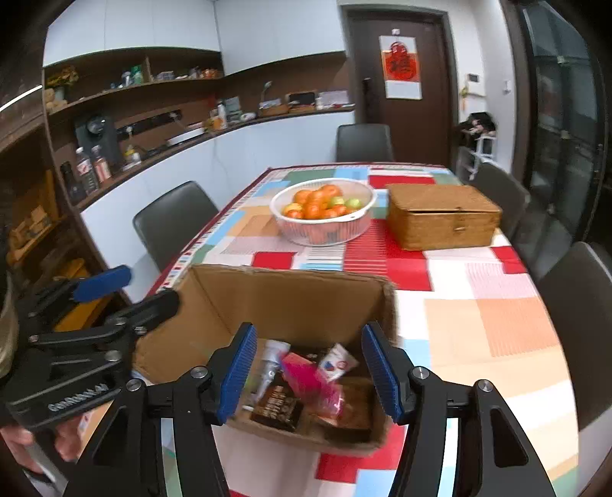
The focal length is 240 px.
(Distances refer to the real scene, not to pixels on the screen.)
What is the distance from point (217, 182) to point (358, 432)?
5.196ft

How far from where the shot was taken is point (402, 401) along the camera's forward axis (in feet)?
0.205

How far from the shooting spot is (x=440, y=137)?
181.9 cm

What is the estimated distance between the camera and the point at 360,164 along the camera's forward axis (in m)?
1.003

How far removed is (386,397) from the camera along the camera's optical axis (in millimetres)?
71

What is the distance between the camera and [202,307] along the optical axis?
282 millimetres

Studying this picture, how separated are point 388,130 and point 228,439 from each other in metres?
1.755

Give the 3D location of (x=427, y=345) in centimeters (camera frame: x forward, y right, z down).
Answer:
(29.6, 17.0, 11.9)

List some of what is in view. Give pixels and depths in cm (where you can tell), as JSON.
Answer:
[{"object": "wicker box", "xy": [444, 216], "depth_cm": 40.8}, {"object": "open cardboard box", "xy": [291, 294], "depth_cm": 24.8}, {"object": "pink hawthorn bag", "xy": [310, 379]}]

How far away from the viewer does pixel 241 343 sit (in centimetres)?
9.5

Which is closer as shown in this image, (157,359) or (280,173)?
(157,359)

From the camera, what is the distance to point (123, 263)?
81.5 centimetres

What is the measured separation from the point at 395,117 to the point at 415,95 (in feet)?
1.094

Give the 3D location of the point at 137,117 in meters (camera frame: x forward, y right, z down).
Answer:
(1.039, -1.162, -0.980)

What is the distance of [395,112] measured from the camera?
1800mm

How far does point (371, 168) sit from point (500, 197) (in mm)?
557

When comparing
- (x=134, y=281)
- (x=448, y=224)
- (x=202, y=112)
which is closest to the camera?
(x=448, y=224)

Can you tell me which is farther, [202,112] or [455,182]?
[202,112]
